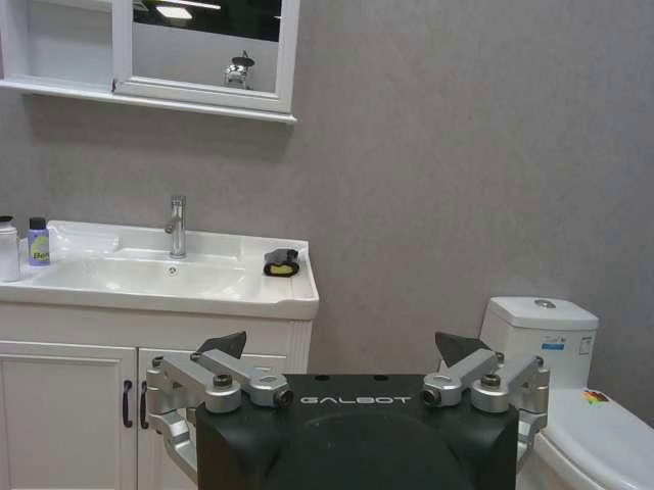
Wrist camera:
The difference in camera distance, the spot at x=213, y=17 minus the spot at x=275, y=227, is -9.4 inches.
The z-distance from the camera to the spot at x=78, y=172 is 47.0 inches.
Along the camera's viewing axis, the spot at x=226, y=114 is 43.0 inches out.
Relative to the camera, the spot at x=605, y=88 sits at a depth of 49.6 inches.
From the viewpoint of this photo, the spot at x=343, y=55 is 46.4 inches away.
